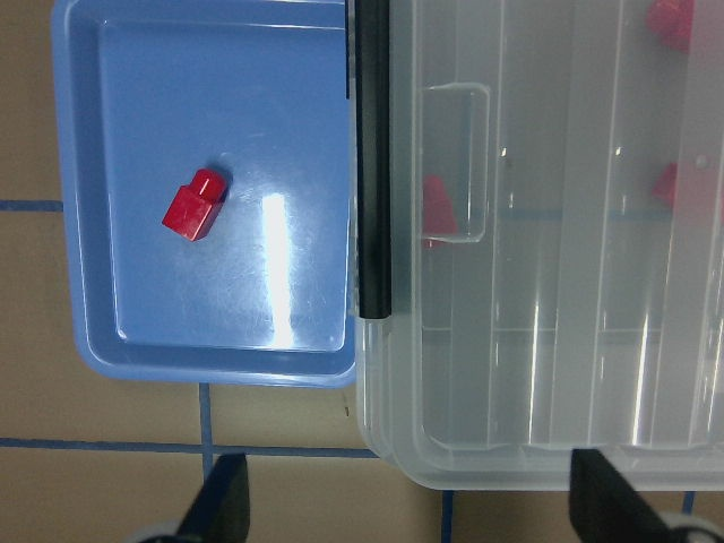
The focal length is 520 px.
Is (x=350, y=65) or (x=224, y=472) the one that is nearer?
(x=224, y=472)

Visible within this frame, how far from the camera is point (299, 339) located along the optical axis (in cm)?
49.1

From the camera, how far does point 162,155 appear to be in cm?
45.8

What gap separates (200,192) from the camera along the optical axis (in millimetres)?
440

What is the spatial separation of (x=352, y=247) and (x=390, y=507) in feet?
1.10

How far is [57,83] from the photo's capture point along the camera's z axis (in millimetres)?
420

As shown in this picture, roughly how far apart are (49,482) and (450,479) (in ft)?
1.45

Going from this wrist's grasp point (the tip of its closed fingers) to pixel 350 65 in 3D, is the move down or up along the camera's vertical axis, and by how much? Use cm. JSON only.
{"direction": "up", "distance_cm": 16.8}

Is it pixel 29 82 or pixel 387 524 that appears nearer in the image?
pixel 29 82

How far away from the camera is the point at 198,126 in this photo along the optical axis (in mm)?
452

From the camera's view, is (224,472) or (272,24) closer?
(224,472)

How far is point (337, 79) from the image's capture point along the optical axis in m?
0.44

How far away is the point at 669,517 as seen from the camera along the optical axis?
0.51 metres

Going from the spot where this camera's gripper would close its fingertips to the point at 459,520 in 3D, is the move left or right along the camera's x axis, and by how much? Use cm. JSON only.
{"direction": "right", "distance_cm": 8.3}

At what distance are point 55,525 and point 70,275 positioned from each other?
28.3 cm

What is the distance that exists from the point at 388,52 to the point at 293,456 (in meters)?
0.39

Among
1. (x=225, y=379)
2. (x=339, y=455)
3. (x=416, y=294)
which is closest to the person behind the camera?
(x=416, y=294)

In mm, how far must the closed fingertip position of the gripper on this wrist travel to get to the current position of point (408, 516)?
414

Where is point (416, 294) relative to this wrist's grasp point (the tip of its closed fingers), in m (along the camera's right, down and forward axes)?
(0.018, -0.045, 0.144)

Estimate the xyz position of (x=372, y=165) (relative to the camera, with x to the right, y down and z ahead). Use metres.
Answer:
(0.004, -0.058, 0.283)

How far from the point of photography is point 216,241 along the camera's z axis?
1.553 ft

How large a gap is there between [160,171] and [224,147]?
0.203ft

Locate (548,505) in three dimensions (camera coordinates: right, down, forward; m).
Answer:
(0.182, 0.230, 0.520)

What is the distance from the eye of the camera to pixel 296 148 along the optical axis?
17.87 inches

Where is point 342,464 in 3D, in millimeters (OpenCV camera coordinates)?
(-23, 189, 519)

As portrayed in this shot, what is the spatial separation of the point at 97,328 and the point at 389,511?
13.07 inches

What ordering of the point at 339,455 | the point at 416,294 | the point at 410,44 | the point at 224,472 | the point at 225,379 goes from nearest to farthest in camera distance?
the point at 224,472 < the point at 410,44 < the point at 416,294 < the point at 225,379 < the point at 339,455
